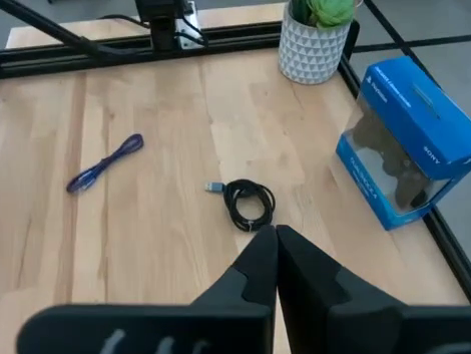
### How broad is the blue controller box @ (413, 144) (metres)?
0.176 metres

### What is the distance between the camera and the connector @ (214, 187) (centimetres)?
About 52.8 centimetres from the camera.

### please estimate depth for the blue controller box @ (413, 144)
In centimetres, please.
I'd say 38.7 centimetres.

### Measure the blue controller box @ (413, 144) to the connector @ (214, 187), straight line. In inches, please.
Straight line: 11.5 inches.

